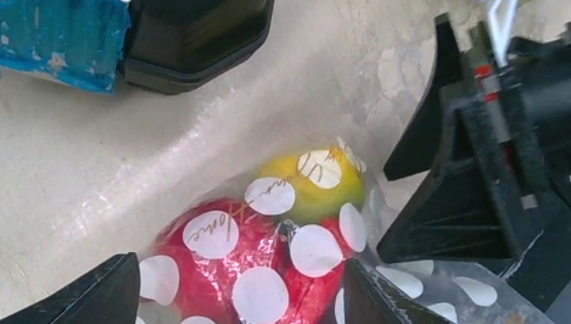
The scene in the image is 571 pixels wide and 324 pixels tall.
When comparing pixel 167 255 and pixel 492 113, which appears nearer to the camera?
pixel 492 113

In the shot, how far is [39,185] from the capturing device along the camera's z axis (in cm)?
32.9

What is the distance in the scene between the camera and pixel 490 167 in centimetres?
25.4

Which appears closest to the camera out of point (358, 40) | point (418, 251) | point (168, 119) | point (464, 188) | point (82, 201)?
point (464, 188)

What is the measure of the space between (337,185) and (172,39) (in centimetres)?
13.0

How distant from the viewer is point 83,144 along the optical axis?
0.344 meters

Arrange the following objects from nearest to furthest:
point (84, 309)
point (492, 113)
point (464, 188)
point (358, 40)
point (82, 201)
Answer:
point (84, 309), point (492, 113), point (464, 188), point (82, 201), point (358, 40)

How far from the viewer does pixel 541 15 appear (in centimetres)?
53.1

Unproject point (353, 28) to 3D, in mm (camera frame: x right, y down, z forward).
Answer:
(56, -111, 443)

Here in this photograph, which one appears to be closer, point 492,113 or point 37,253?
point 492,113

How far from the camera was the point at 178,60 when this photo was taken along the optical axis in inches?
9.94

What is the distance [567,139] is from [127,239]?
0.268 m

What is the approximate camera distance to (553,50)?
274mm

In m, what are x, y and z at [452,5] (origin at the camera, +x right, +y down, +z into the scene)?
(0.152, -0.143, 0.490)

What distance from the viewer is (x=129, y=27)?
233mm

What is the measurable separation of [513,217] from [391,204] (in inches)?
6.33

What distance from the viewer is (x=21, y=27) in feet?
0.767

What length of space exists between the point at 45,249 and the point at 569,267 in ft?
1.421

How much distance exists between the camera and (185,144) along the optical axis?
37.1 cm

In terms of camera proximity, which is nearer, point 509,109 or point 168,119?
point 509,109

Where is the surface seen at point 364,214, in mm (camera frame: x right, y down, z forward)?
(48, 32, 320)

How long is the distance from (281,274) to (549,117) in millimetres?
158
